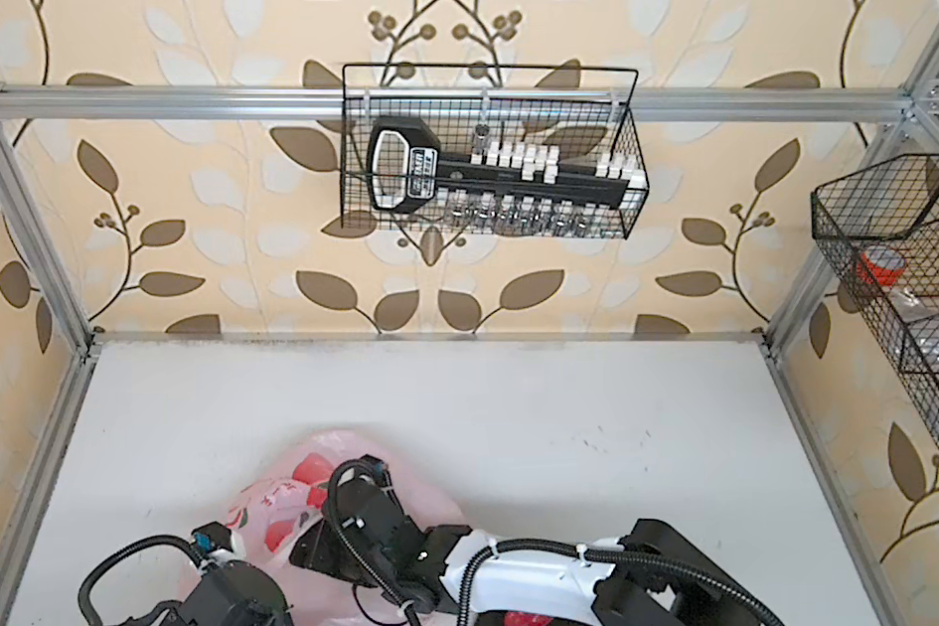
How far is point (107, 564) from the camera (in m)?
0.70
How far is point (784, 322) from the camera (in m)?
1.21
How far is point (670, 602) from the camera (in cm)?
57.7
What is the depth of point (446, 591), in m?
0.68
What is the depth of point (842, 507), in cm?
107.7
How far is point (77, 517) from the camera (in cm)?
102.3
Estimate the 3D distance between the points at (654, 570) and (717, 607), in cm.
5.3
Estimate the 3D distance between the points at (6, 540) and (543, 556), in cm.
80.9
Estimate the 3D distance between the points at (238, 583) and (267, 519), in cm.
28.6
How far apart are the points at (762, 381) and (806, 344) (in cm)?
10.5
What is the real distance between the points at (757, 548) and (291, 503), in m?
0.62
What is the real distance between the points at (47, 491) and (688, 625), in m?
0.89
